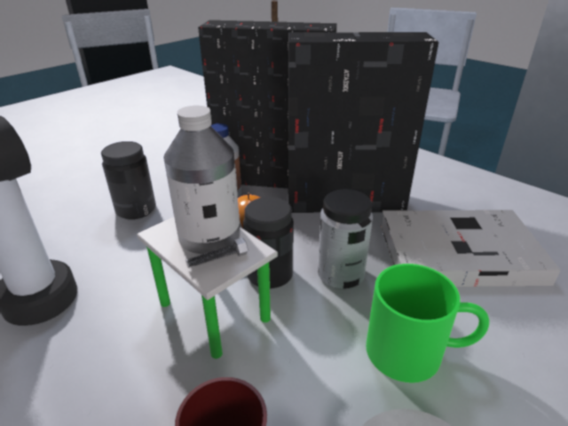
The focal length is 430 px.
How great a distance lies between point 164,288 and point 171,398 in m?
0.131

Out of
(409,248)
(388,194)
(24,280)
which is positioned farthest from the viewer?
(388,194)

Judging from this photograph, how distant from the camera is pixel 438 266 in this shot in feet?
1.790

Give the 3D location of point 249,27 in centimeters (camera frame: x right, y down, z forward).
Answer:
(-5.0, -27.0, 62.3)

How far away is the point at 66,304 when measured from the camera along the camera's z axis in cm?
51.9

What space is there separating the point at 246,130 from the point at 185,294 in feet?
0.968

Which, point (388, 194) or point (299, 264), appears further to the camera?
point (388, 194)

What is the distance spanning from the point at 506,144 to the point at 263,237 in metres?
1.265

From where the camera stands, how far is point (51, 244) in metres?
0.631

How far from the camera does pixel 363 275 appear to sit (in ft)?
1.804

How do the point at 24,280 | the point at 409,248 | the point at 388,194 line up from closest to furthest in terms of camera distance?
1. the point at 24,280
2. the point at 409,248
3. the point at 388,194

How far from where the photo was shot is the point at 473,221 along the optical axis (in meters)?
0.626

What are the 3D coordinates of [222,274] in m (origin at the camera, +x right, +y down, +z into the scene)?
(-0.060, 0.060, 0.420)

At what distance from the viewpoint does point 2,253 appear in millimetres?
461

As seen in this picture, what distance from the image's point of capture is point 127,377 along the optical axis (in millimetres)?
447

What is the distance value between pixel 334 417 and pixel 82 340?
29.1 centimetres

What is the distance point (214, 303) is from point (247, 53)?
1.281ft

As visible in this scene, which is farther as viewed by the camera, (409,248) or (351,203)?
(409,248)

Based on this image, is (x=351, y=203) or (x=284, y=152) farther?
(x=284, y=152)

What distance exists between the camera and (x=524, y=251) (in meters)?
0.569

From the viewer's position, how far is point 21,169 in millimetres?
435

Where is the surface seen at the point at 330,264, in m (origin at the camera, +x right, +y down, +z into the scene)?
(0.057, 0.064, 0.529)

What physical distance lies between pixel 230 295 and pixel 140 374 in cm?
14.0
